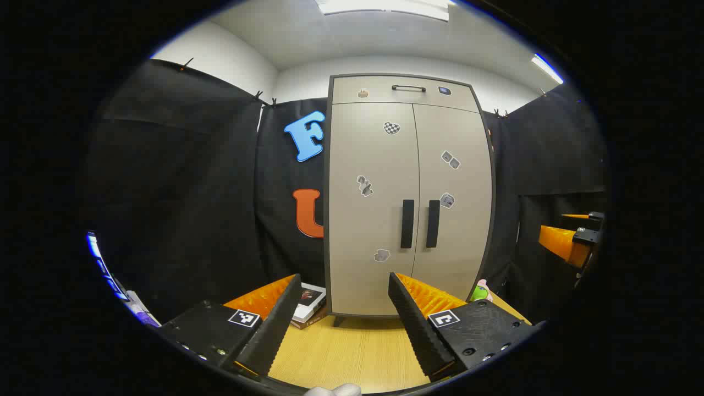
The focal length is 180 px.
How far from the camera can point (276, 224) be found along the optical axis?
1028 mm

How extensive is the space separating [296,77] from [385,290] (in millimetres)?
2065

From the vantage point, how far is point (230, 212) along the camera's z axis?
799mm

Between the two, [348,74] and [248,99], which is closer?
[348,74]

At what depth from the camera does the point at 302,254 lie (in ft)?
3.369

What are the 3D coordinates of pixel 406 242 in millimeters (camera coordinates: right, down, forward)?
(159, 133, 455)

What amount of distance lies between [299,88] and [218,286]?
1.851 m

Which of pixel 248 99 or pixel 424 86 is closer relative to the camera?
pixel 424 86

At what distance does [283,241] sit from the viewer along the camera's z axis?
102.6 cm

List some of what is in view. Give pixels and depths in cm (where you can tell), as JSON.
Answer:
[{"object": "shoe cabinet", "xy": [410, 198], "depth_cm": 46.7}, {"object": "green plush toy", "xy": [480, 291], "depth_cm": 56.4}, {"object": "wooden tabletop", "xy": [357, 352]}, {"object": "book", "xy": [308, 301], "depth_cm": 66.2}, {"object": "drawer", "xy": [404, 91], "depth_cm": 45.6}]

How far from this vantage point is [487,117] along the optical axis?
1.756 ft

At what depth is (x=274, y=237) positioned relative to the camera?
3.385 feet

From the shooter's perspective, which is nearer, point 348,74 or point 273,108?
point 348,74

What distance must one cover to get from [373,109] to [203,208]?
2.812 ft

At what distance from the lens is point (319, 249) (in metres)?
1.027

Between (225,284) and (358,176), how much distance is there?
947 millimetres

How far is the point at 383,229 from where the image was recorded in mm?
480

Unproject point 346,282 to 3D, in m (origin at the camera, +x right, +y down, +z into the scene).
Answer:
(-0.007, 0.298, 0.509)
